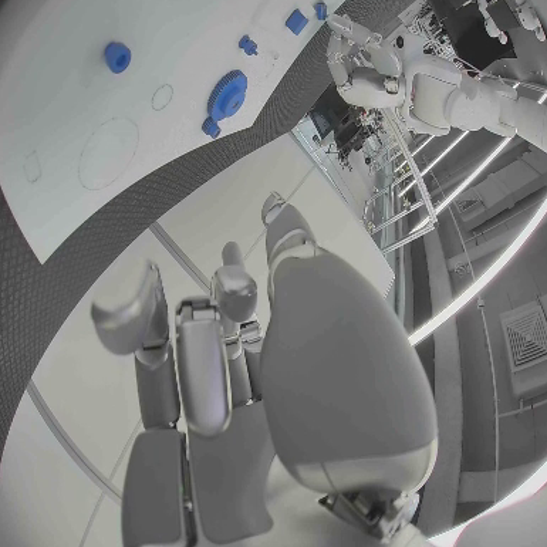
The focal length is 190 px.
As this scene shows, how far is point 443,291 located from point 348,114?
232.8 cm

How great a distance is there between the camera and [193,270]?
911 millimetres

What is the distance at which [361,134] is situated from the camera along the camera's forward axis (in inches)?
67.75

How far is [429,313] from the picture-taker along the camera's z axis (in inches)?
85.09

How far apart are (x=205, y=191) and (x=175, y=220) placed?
0.220 m

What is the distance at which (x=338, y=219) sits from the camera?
4.334ft

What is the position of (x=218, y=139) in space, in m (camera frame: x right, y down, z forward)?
(-0.109, -0.208, 0.335)

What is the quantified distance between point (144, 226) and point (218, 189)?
0.795 m

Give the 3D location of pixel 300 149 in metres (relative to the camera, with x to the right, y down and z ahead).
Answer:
(0.182, -0.704, 1.256)

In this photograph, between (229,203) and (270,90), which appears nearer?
(270,90)

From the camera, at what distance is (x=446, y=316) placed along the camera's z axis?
4.305ft

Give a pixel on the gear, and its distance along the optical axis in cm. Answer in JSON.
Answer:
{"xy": [225, 91], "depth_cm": 20.3}

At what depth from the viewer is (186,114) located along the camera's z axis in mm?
199

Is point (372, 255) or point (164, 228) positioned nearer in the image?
point (164, 228)

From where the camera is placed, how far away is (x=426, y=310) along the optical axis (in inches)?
87.75

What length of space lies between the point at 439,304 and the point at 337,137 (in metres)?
2.272

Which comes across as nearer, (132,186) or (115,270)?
(132,186)

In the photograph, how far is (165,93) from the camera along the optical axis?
145mm
